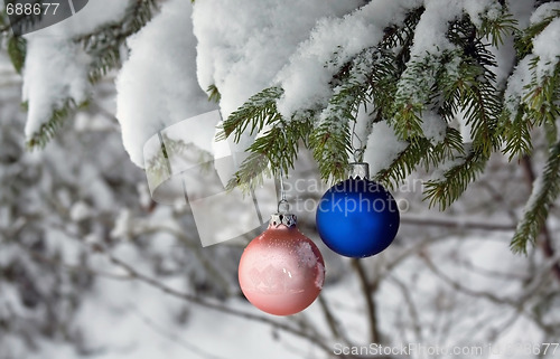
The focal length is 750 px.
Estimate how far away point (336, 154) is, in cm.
46.6
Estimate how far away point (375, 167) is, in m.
0.524
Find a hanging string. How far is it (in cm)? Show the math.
Location: (282, 197)
Edge pixels: (280, 168), (283, 213)
Apparent size = √((283 − 280)² + (213 − 168)²) = 45 px
True size ≈ 3.4 cm
Depth = focal length × true size / apparent size = 750 × 3.4 / 45 = 56.7 cm
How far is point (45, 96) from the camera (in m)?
0.627
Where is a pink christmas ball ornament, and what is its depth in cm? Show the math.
Location: (281, 268)
Edge pixels: (280, 314), (283, 214)
Apparent size = √((283 − 280)² + (314 − 214)²) = 100 px
True size ≈ 7.0 cm
Depth = focal length × true size / apparent size = 750 × 7.0 / 100 = 52.5 cm
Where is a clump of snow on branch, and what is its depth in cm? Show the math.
Location: (53, 78)
Edge pixels: (29, 138), (66, 39)
Apparent size = √((66 − 29)² + (138 − 39)²) = 106 px
True size ≈ 9.0 cm
Depth = focal length × true size / apparent size = 750 × 9.0 / 106 = 63.7 cm
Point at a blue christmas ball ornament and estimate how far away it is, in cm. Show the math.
Location: (357, 216)
Edge pixels: (355, 257), (361, 163)
Apparent size = √((361 − 355)² + (257 − 163)²) = 94 px
True size ≈ 6.3 cm
Depth = focal length × true size / apparent size = 750 × 6.3 / 94 = 50.3 cm
